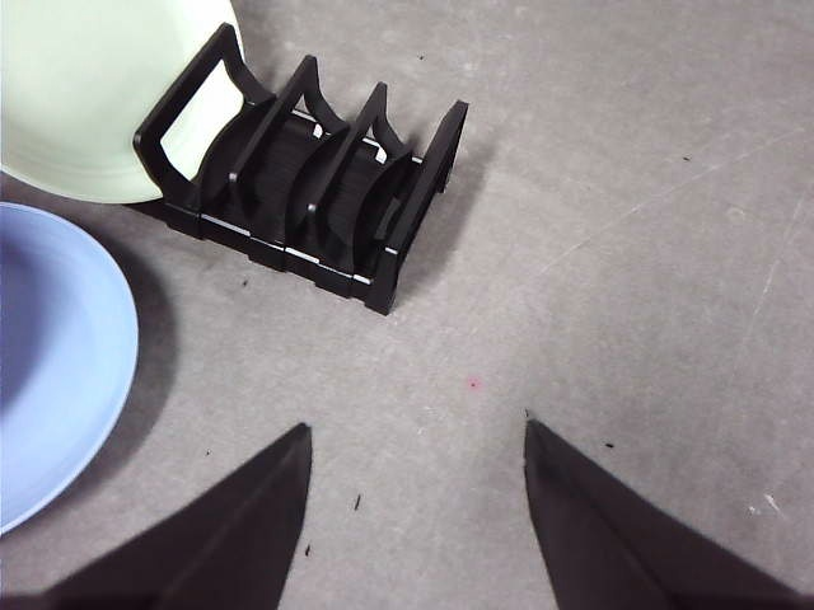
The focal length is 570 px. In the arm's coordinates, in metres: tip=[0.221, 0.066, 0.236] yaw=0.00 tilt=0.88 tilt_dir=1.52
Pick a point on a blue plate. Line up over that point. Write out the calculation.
Blue plate: pixel (69, 327)
Where the gripper would land: (390, 553)
Offset right in the image ≈ -0.192 m
Offset up in the image ≈ 0.118 m
Image right, in the arm's axes = (cos(yaw), sin(yaw)) = (cos(0.00), sin(0.00)) = (1.000, 0.000)
Image up, in the arm's axes = (-sin(yaw), cos(yaw)) = (0.000, 1.000)
Move = offset right × image right + offset up × image up = -0.192 × (1.000, 0.000) + 0.118 × (0.000, 1.000) = (-0.192, 0.118) m
Goal = tip + move = (0.221, 0.066) + (-0.192, 0.118) = (0.029, 0.184) m
Distance to move = √((-0.192)² + 0.118²) = 0.225 m
Lined up already (within 0.02 m)? 0.225 ≥ 0.02, so no
